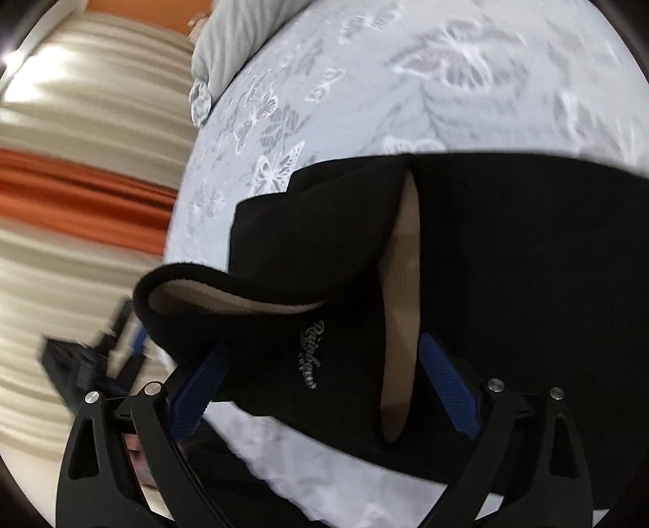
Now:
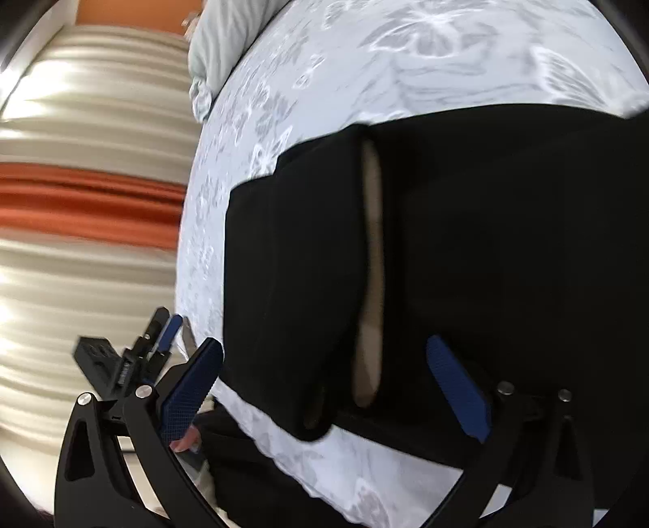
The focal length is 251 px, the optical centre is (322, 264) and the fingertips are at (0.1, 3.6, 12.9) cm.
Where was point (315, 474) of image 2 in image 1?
[320, 500]
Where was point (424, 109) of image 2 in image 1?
[457, 143]
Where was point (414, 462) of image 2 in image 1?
[431, 487]
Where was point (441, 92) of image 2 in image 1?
[473, 126]
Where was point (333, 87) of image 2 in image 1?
[353, 105]
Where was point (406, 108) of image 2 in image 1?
[436, 138]
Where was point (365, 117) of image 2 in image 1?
[392, 142]
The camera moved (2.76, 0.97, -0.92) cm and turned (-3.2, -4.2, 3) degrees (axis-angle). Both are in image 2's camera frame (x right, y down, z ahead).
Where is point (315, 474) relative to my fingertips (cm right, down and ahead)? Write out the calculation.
Match in image 1: (320, 500)
Lens distortion: too large to triangulate
Estimated depth ≈ 18.0 cm
Right of the camera ≈ -0.7 cm
Down from the camera ≈ 20.6 cm
From the fingertips = (right, down, depth) − fingertips = (-0.7, 20.6, 18.0) − (0.1, 3.6, 12.9) = (-0.8, 17.0, 5.1) cm
Would the fingertips close on that exact spot? no
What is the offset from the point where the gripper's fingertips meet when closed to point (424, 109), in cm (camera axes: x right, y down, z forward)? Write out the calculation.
Match in image 1: (457, 143)
Lens distortion: too large to triangulate
Estimated depth ≈ 13.9 cm
Right of the camera ≈ 7.1 cm
Down from the camera ≈ -10.7 cm
From the fingertips = (right, down, depth) − fingertips = (7.1, -10.7, 13.9) − (0.1, 3.6, 12.9) = (7.0, -14.3, 1.0) cm
Would the fingertips close on that exact spot? no
